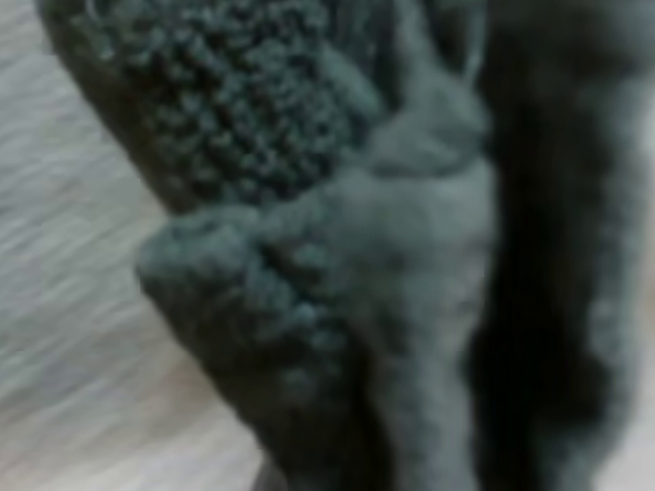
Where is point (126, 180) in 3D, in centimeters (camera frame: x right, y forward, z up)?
(-4.9, 23.0, 1.6)

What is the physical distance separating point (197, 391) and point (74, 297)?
45 mm

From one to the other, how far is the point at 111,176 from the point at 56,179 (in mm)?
13

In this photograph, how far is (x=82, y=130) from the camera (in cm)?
22.1

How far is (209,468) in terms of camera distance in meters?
0.262

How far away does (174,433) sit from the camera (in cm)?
25.3

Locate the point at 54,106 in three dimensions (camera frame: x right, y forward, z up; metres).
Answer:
(-0.062, 0.216, 0.032)

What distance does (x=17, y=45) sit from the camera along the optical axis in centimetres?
20.9

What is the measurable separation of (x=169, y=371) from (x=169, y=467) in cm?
2.7

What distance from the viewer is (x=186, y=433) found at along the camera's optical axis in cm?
25.5

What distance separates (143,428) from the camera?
24.8 cm

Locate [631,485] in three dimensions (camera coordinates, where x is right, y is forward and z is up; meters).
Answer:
(0.122, 0.375, -0.096)

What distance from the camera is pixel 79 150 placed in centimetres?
22.2

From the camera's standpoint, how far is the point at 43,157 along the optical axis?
21.8cm

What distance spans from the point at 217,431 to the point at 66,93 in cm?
10.1

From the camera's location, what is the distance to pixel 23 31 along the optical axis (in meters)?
0.209
